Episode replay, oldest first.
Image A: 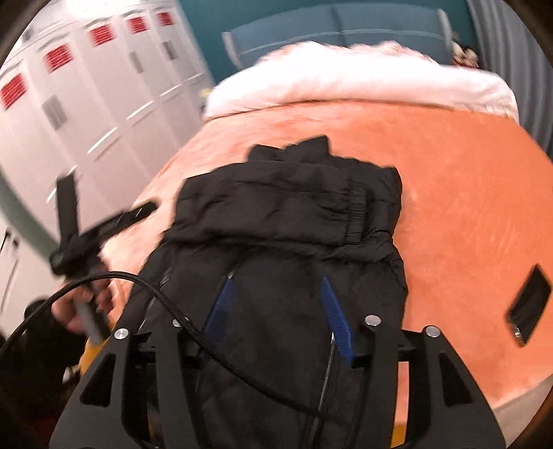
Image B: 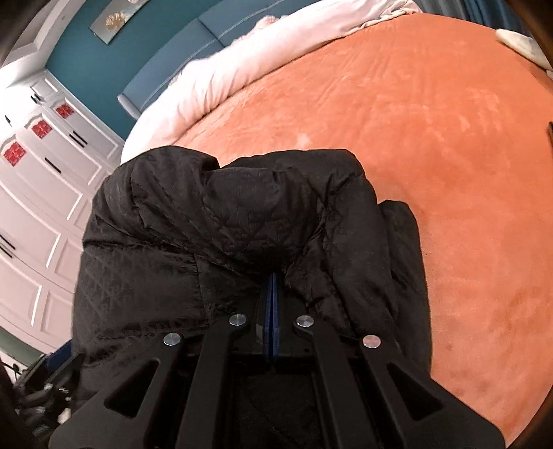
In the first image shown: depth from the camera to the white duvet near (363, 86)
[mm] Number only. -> 691
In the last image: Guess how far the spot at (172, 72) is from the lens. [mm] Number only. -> 1252
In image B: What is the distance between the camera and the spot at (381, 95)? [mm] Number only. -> 225
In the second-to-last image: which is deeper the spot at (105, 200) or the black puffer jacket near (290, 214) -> spot at (105, 200)
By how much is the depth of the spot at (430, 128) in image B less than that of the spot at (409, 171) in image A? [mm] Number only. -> 263
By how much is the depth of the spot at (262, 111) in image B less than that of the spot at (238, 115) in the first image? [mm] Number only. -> 644
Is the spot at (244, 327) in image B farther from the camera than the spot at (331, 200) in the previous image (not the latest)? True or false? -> false
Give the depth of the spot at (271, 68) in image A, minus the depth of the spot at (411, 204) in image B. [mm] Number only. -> 724
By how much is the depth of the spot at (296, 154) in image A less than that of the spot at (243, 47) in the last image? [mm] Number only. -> 114
